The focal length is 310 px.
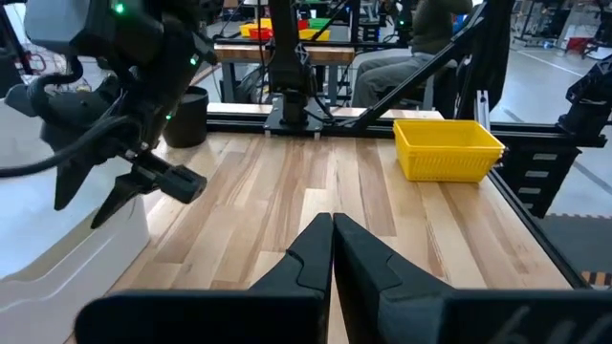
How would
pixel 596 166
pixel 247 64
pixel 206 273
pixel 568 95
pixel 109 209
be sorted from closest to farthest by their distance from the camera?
pixel 109 209
pixel 206 273
pixel 568 95
pixel 247 64
pixel 596 166

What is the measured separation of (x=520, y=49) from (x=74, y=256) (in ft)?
21.769

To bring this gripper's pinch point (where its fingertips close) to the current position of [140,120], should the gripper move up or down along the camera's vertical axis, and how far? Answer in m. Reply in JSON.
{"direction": "up", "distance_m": 0.068}

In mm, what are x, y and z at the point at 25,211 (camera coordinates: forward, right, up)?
(378, -349, -45)

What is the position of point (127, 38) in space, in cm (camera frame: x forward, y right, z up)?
(22.8, -13.4, 10.2)

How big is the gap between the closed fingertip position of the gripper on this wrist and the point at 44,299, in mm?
273

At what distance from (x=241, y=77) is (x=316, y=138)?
1333 mm

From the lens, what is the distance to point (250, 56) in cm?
167.1

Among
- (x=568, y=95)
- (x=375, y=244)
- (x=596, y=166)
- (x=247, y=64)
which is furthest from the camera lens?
(x=596, y=166)

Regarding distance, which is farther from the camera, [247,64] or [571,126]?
[247,64]

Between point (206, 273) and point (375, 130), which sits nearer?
point (206, 273)

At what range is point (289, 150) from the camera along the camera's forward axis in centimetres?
64.9

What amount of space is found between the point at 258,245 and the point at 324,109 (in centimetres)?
40.7

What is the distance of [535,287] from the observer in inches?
14.09

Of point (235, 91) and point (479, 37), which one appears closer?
point (479, 37)

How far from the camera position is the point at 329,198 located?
506mm

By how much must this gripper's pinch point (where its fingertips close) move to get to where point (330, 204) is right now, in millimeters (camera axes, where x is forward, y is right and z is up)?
(381, 25, -28)

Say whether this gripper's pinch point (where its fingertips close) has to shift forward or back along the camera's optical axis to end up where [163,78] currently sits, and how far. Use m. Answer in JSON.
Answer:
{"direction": "forward", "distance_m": 0.149}

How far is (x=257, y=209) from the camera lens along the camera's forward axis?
0.479 meters

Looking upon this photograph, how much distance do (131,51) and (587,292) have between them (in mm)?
279

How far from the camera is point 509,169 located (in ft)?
2.305

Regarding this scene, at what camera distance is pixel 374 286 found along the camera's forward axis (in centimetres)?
6.2

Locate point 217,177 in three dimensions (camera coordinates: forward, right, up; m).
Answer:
(0.558, -0.163, -0.003)

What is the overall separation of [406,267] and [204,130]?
2.174 ft

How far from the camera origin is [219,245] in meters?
0.414

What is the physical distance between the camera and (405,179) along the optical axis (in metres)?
0.557

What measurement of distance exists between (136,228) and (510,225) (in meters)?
0.514
